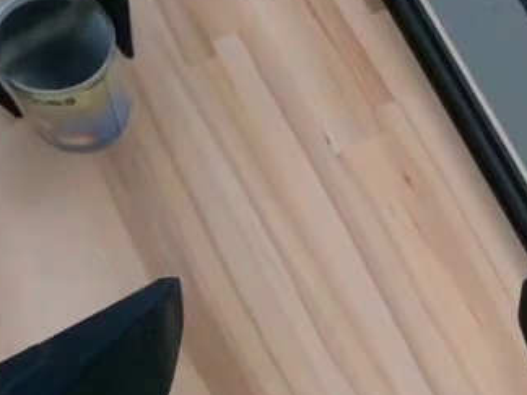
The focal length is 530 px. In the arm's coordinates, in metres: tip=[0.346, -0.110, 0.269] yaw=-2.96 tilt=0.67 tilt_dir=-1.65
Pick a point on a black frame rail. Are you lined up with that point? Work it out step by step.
Black frame rail: pixel (446, 90)
Going straight down, the gripper lands at: (245, 340)
Error right in the image ≈ 0.161 m
Error up in the image ≈ 0.207 m
Image right, in the arm's axes = (cos(yaw), sin(yaw)) = (cos(-2.96), sin(-2.96)) = (-0.984, -0.181)
Image up, in the arm's axes = (-sin(yaw), cos(yaw)) = (0.181, -0.984)
Move = error right * image right + error up * image up = 0.161 * (-0.984, -0.181) + 0.207 * (0.181, -0.984) = (-0.121, -0.233) m
Target = tip + move = (0.346, -0.110) + (-0.121, -0.233) = (0.225, -0.343) m
Length of the move = sqrt((-0.121)^2 + (-0.233)^2) = 0.263 m
Lined up (within 0.02 m)? 0.263 >= 0.02, so no
